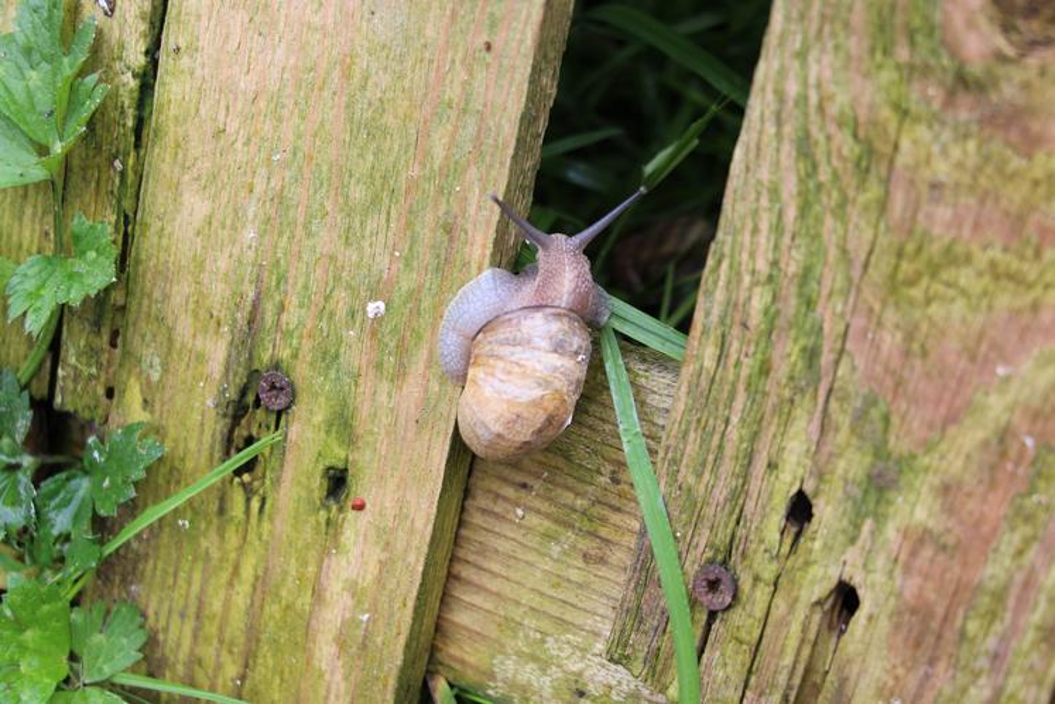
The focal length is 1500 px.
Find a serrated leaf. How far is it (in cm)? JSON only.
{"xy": [62, 276], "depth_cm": 32.6}
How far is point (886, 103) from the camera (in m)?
0.262
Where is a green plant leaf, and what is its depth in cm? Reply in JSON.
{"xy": [65, 520], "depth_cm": 34.2}
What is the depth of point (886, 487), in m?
0.276
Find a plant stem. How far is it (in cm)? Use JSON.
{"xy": [177, 501], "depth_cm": 32.6}
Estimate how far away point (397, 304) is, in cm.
31.1
